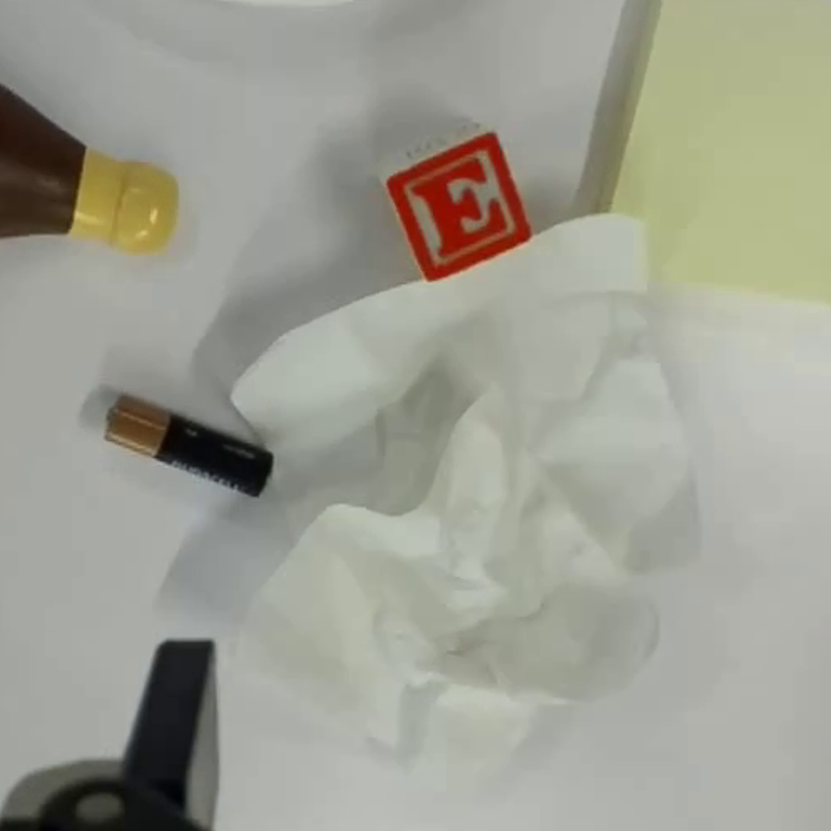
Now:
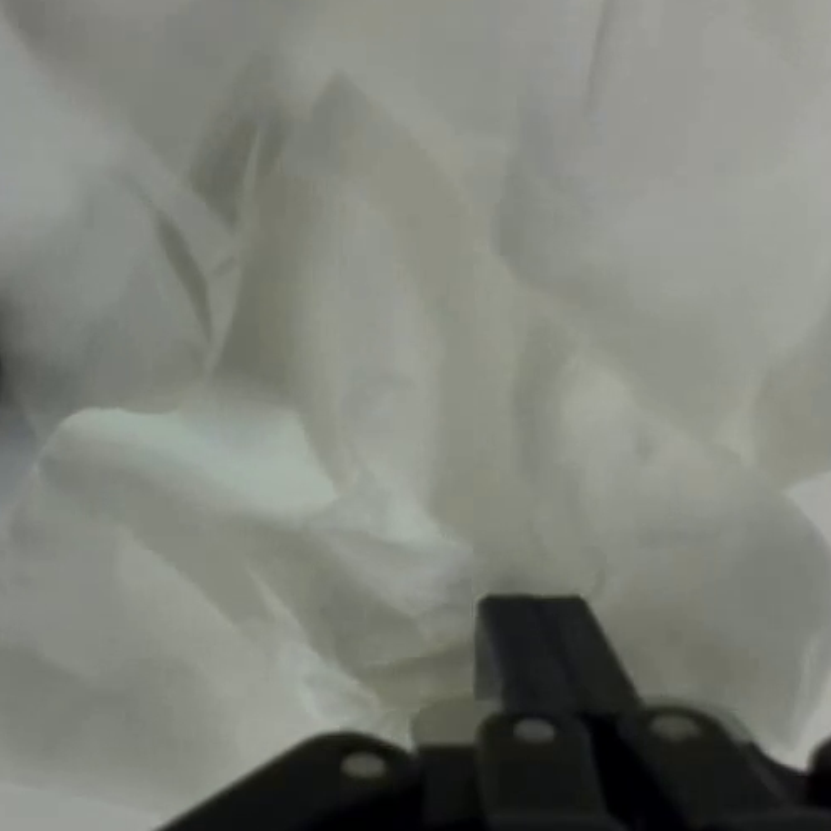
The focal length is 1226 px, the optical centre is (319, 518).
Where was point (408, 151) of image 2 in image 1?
[503, 406]
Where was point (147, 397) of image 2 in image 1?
[350, 491]
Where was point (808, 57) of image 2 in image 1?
[671, 385]
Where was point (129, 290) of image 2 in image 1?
[352, 439]
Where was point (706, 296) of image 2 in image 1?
[616, 488]
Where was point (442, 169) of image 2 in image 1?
[515, 416]
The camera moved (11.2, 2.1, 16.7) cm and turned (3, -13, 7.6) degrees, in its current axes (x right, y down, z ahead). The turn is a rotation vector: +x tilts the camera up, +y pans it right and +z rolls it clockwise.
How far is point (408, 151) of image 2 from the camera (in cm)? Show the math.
Same point in image 1: (503, 406)
Lens distortion: small
With the camera's turn undone = (503, 406) rotated by (-3, 13, -7.6) degrees = (787, 422)
Parallax in x = 787 - 408 = 379 px
Pixels from centre = 787 - 319 = 468 px
Depth = (focal length × move right - pixels from centre × move ahead) / parallax = (1226 × 11.2 - 468 × 16.7) / 379 = (13731.2 - 7815.6) / 379 = 5915.6 / 379 = 15.6 cm
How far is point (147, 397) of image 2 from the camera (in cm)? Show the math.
Same point in image 1: (350, 491)
Lens distortion: small
With the camera's turn undone = (350, 491) rotated by (-3, 13, -7.6) degrees = (634, 533)
Parallax in x = 634 - 147 = 487 px
Pixels from centre = 634 - 319 = 315 px
Depth = (focal length × move right - pixels from centre × move ahead) / parallax = (1226 × 11.2 - 315 × 16.7) / 487 = (13731.2 - 5260.5) / 487 = 8470.7 / 487 = 17.4 cm
